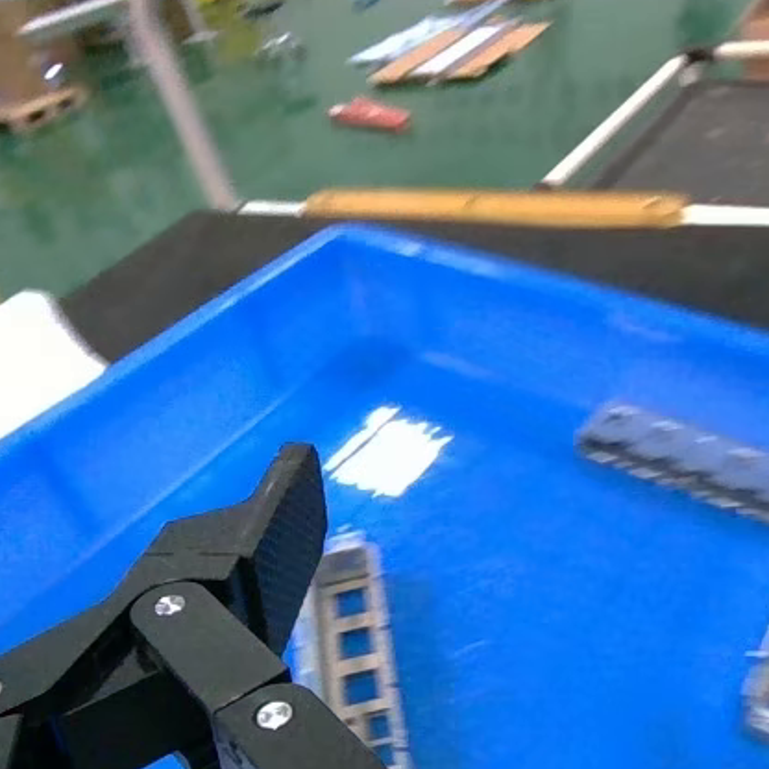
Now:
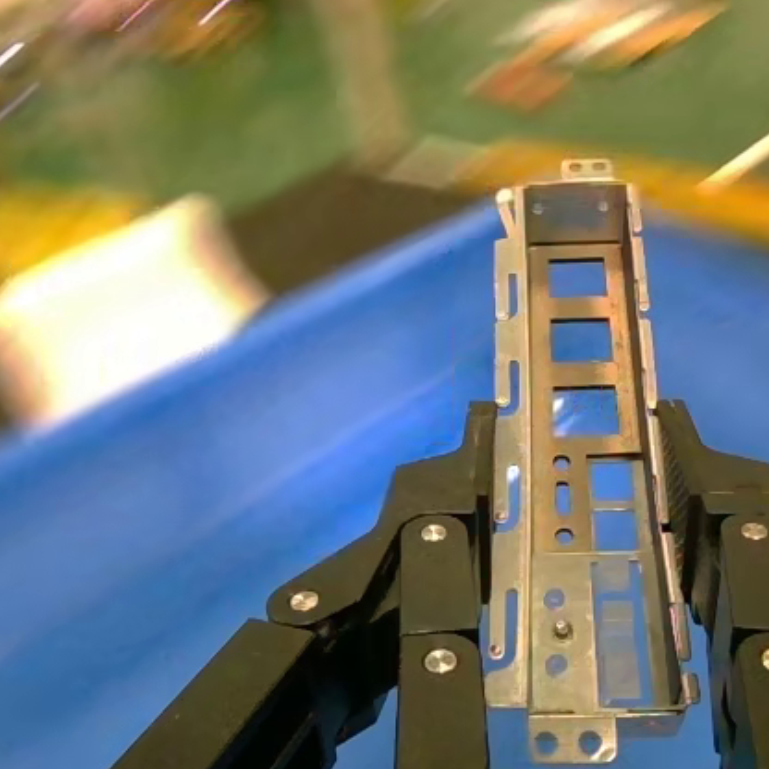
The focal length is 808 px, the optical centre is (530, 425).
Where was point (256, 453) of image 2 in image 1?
[130, 487]
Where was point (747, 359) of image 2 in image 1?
[535, 340]
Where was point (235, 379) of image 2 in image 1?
[99, 425]
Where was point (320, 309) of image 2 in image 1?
[166, 354]
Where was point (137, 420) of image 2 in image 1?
[15, 472]
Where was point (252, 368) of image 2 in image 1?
[113, 414]
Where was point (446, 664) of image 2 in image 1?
on the gripper
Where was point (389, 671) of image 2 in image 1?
on the gripper
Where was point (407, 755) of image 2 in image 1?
on the gripper
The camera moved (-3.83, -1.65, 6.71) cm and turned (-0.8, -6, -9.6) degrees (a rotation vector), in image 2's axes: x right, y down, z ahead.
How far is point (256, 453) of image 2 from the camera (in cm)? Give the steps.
In image 1: (130, 487)
Lens distortion: small
Without the rotation = (130, 487) rotated by (0.8, 6, 9.6) degrees = (227, 416)
Parallax in y = 416 - 453 = -37 px
Pixels from centre = 416 - 425 = -9 px
Depth = (focal length * move down - pixels from centre * move ahead) / parallax = (808 * (-1.65) - (-9) * 6.71) / (-37) = (-1333.2 - (-60.39)) / (-37) = -1272.81 / (-37) = 34.4 cm
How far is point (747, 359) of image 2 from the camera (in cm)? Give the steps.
In image 1: (535, 340)
Lens distortion: small
Without the rotation = (535, 340) rotated by (0.8, 6, 9.6) degrees = (635, 337)
Parallax in x = 635 - 747 = -112 px
Pixels from centre = 635 - 530 = 105 px
Depth = (focal length * move right - pixels from centre * move ahead) / parallax = (808 * (-3.83) - 105 * 6.71) / (-112) = (-3094.64 - 704.55) / (-112) = -3799.19 / (-112) = 33.9 cm
